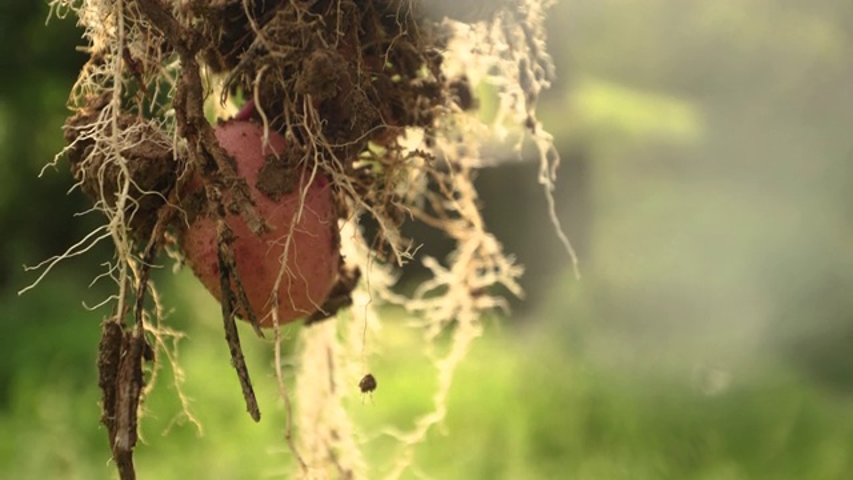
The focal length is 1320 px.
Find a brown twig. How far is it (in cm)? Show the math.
Position in the image: (229, 315)
Edge pixels: (219, 222), (253, 419)
Span in pixels = √((253 - 219)² + (419 - 222)²) = 200 px
True span ≈ 6.7 cm
Distance from the camera = focal length · true span / span in pixels = 1320 · 6.7 / 200 = 44.2 cm
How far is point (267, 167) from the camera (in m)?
0.470
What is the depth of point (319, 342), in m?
0.630
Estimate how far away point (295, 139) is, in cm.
47.0
